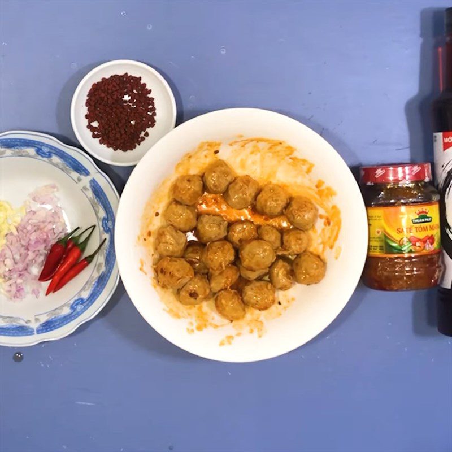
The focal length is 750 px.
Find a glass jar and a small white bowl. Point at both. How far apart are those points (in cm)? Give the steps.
Glass jar: pixel (401, 227), depth ~ 56.1 cm
Small white bowl: pixel (160, 104), depth ~ 59.6 cm
Gap across the image ~ 20.9 cm
Depth gap = 59.6 - 56.1 = 3.5 cm
Distance = sqrt(gap across the image**2 + depth gap**2) = sqrt(20.9**2 + 3.5**2) = 21.2 cm
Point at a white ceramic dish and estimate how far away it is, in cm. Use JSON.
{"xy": [306, 296], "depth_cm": 58.8}
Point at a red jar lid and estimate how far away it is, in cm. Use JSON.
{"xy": [395, 173], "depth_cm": 56.2}
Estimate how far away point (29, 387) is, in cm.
63.9
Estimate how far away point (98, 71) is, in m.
0.586
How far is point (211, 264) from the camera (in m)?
0.574
